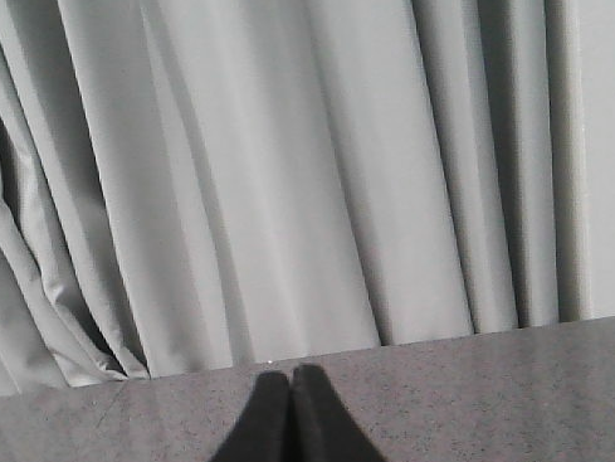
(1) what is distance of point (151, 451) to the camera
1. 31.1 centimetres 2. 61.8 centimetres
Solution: 2
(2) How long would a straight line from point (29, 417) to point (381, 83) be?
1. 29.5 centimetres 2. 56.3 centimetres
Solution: 2
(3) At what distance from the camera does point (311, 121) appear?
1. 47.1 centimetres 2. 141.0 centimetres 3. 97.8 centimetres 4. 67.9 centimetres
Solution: 4
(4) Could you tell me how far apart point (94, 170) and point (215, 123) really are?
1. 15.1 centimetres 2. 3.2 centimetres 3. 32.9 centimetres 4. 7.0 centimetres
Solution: 1
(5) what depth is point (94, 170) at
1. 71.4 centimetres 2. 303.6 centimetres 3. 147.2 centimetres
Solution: 1
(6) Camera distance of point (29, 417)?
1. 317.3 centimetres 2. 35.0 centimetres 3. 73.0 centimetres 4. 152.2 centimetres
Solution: 3
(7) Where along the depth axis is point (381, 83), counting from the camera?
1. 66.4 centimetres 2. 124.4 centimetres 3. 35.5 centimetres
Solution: 1
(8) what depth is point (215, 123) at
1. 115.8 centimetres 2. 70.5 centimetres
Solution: 2
